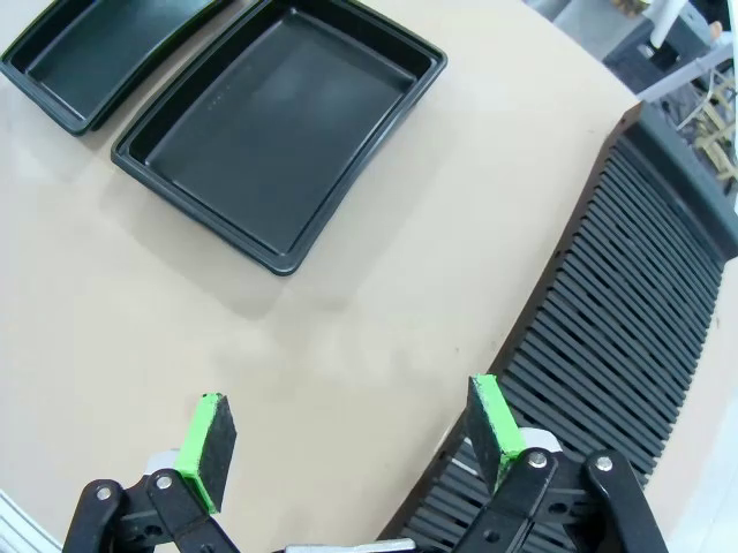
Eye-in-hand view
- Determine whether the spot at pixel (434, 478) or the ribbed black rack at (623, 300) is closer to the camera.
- It looks like the spot at pixel (434, 478) is nearer.
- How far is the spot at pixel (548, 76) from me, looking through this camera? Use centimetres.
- 30.9 centimetres from the camera.
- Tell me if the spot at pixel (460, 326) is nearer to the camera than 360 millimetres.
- yep
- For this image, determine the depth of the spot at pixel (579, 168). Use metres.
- I'd estimate 0.302 metres.
